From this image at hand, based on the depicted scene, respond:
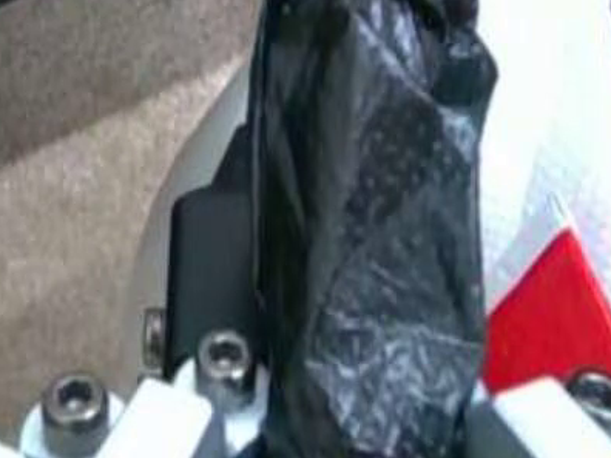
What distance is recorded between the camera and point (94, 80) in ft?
1.762

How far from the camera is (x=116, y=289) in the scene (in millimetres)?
506

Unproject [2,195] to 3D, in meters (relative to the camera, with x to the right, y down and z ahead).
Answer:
(-0.203, -0.017, 0.486)

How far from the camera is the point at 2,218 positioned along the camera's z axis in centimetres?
48.2

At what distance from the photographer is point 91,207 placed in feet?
1.682

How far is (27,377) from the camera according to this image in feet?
1.526

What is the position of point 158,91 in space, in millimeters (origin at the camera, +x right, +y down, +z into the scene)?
(-112, -78, 558)

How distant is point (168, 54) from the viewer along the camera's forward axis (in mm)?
570

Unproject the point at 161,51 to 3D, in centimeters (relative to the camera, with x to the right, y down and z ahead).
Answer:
(-11.1, -10.2, 56.8)

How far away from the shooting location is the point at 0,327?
0.464 m

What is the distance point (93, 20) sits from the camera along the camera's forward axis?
0.550 metres

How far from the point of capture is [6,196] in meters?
0.487
